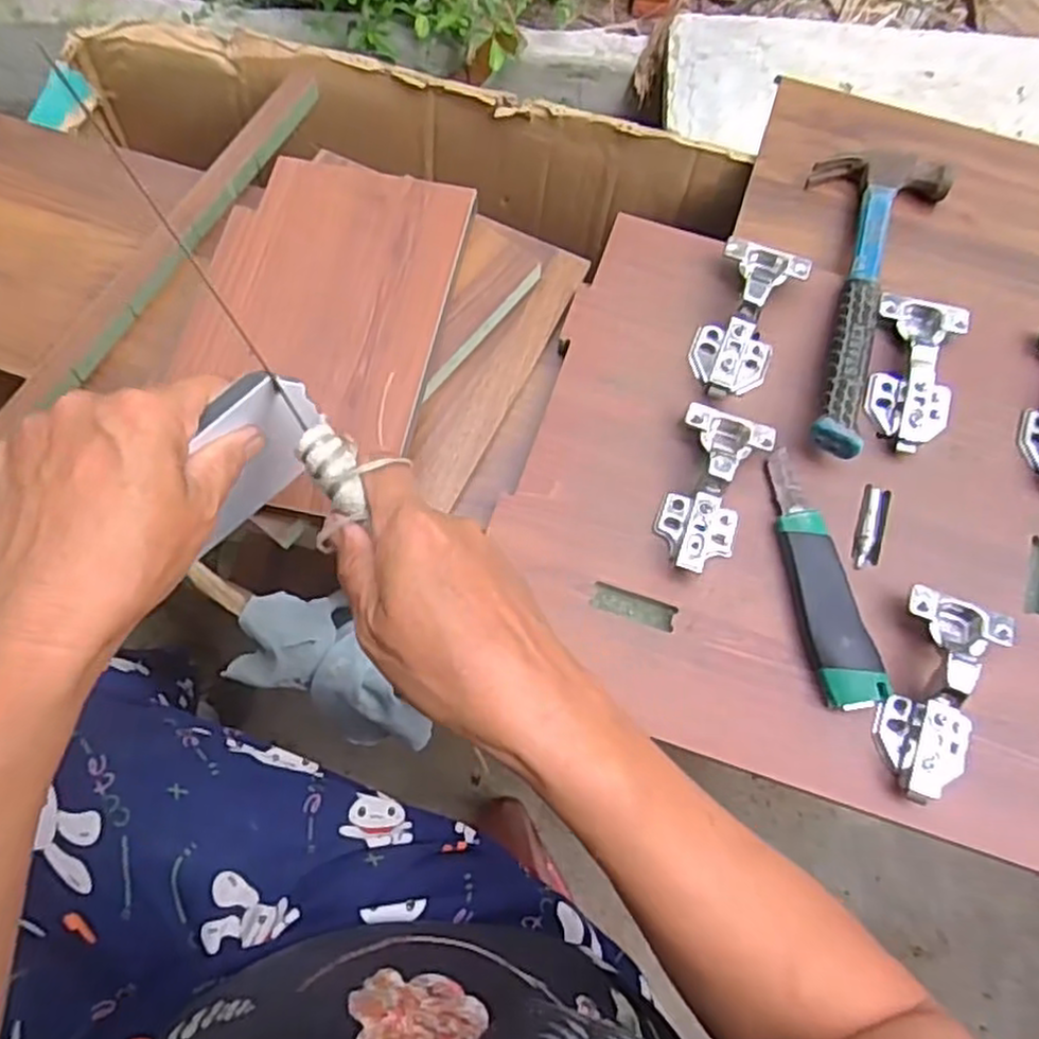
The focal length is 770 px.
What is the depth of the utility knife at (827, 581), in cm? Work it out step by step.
Edge pixels: (769, 455), (864, 709)
Actual span across the view ≈ 16.7 cm
Span in the image = sqrt((864 - 769)^2 + (709 - 455)^2) = 271 px
Depth = focal length * actual span / span in the image = 770 * 16.7 / 271 = 47.5 cm
